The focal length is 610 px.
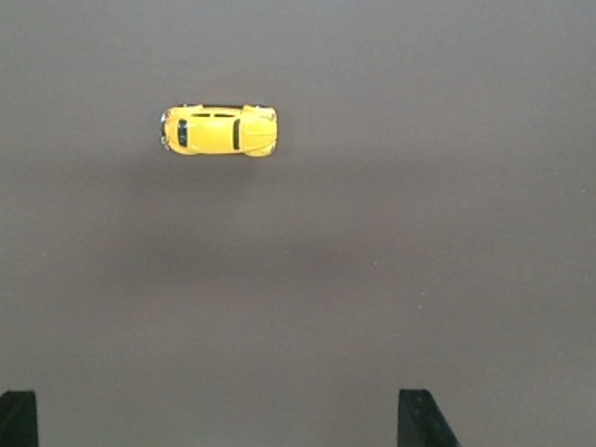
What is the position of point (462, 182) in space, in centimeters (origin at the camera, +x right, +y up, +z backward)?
(16.2, 4.2, -61.9)

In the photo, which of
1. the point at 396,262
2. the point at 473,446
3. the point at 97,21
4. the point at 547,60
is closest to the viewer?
the point at 97,21

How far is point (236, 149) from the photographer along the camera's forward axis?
1.848 ft

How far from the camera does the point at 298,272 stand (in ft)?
2.11

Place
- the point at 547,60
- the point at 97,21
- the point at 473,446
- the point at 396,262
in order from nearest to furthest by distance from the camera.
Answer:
the point at 97,21 < the point at 547,60 < the point at 396,262 < the point at 473,446

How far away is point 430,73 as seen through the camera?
58.1 centimetres

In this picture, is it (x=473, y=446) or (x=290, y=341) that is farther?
(x=473, y=446)

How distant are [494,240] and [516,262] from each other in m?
0.04

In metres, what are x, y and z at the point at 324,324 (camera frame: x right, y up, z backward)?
(0.027, -0.106, -0.664)

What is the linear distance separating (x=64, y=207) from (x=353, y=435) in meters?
0.40

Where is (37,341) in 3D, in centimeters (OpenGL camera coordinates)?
(-28.0, -12.7, -65.2)

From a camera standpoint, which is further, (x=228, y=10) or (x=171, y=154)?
(x=171, y=154)

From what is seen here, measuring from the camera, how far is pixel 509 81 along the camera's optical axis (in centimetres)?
58.7

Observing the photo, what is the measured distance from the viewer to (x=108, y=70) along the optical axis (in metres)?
0.56

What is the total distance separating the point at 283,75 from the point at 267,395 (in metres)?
0.35

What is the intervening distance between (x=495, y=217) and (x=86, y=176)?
1.354 feet

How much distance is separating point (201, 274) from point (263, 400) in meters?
0.16

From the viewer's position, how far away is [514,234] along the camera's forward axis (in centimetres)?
64.1

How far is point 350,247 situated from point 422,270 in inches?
3.17

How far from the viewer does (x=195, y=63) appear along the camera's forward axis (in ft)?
1.85

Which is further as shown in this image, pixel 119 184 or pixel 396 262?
pixel 396 262

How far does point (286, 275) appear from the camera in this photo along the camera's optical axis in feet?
2.11

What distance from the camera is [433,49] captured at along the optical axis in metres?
0.57
